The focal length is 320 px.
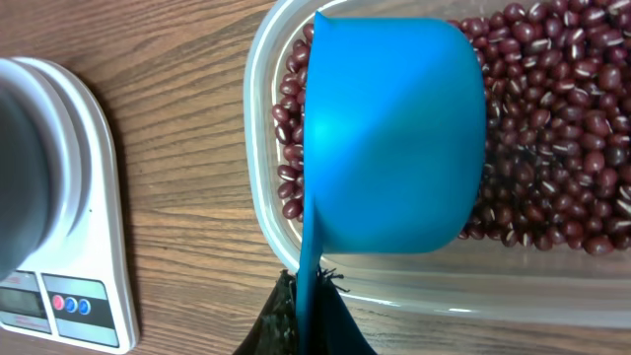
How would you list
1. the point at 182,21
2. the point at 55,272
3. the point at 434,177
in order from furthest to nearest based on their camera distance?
the point at 55,272
the point at 182,21
the point at 434,177

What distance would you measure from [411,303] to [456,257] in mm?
36

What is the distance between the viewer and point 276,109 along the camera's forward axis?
11.5cm

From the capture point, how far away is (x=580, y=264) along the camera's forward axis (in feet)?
0.485

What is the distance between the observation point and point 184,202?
220 millimetres

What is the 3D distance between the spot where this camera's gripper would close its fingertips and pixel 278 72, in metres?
0.076

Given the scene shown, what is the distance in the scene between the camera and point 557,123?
106mm

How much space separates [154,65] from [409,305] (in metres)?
0.223

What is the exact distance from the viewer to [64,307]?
0.245m

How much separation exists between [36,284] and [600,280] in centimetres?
36.7

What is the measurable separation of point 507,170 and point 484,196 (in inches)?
0.48

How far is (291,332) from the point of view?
0.200 feet

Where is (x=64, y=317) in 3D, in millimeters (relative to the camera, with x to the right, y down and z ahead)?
(-195, 111, 248)

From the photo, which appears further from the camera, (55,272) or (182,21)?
(55,272)

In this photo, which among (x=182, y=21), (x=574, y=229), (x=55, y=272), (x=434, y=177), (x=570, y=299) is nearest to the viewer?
(x=434, y=177)

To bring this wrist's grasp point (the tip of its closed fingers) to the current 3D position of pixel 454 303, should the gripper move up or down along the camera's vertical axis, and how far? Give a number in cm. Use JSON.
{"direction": "down", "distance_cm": 3.2}

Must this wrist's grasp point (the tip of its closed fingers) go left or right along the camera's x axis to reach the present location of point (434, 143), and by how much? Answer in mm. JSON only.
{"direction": "right", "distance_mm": 31}

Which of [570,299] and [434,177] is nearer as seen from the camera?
[434,177]

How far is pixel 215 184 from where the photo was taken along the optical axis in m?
0.211

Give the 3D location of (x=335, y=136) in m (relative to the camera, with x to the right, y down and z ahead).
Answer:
(0.006, -0.010, 0.078)

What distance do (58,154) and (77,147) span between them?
11 millimetres

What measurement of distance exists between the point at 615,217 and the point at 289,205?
10.6cm

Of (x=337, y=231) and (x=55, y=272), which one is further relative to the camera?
(x=55, y=272)

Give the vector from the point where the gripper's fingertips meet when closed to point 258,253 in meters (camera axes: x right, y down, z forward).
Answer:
(-0.035, 0.015, 0.110)

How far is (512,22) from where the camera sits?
0.111 m

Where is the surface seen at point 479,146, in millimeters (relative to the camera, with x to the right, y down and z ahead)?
(45, -8, 86)

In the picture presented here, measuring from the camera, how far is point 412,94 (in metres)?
0.081
